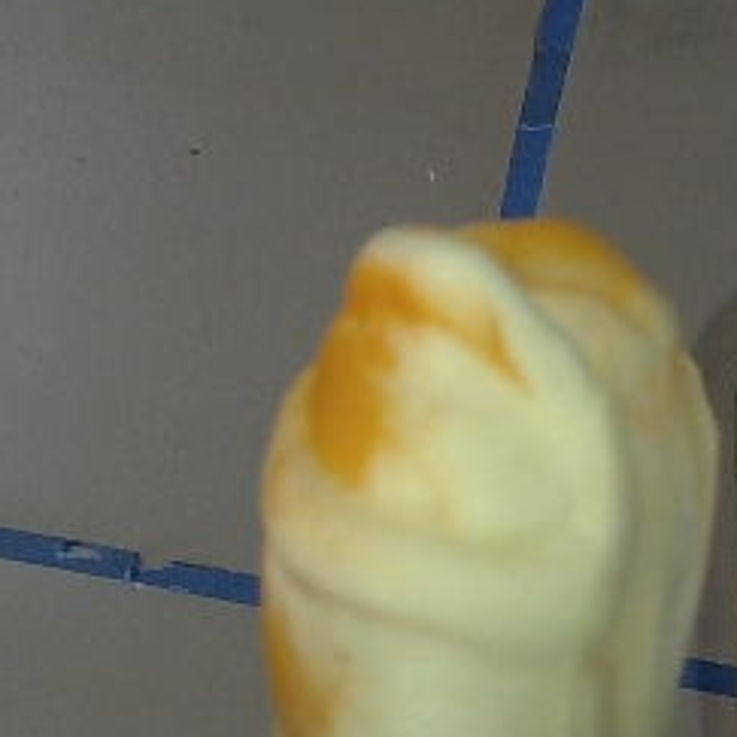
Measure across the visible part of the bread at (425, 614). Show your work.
Physical size ≈ 4.9 cm
Endpoints: (265, 614), (693, 614)
Size in pixels = 693 − 265 = 428 px
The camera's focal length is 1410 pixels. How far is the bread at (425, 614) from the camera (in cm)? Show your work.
Distance = focal length × physical size / size in pixels = 1410 × 4.9 / 428 = 16.1 cm
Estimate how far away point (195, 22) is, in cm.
39.0
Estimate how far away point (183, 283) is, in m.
0.41
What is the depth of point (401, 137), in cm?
39.5
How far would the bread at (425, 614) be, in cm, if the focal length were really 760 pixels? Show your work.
Distance = focal length × physical size / size in pixels = 760 × 4.9 / 428 = 8.7 cm
